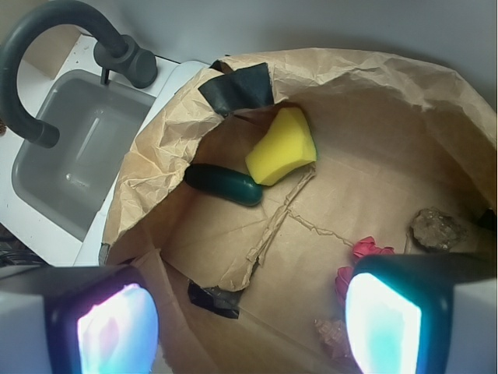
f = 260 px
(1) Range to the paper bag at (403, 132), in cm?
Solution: Estimated at 19.2 cm.
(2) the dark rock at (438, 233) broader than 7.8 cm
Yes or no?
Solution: No
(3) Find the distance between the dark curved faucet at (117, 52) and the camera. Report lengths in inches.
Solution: Depth: 10.2 in.
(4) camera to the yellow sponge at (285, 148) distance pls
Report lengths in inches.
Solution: It's 7.6 in away.
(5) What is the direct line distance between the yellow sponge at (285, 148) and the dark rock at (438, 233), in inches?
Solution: About 5.0 in.
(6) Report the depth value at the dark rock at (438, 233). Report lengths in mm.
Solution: The camera is 176 mm from the dark rock at (438, 233).
